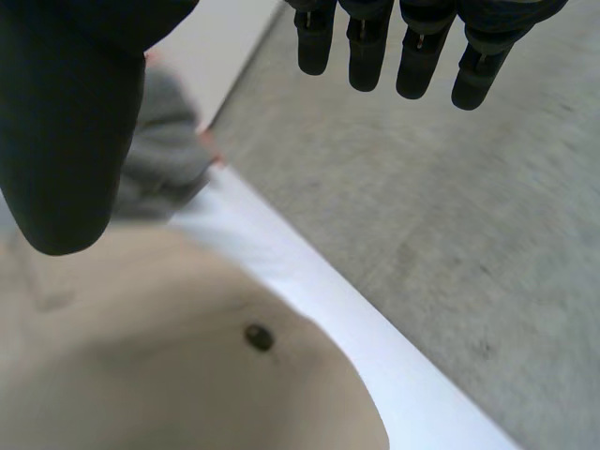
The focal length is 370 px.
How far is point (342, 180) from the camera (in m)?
0.73
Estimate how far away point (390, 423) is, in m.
0.36
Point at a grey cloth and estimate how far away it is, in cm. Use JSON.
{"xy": [163, 173], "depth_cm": 41.5}
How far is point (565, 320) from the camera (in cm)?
50.6
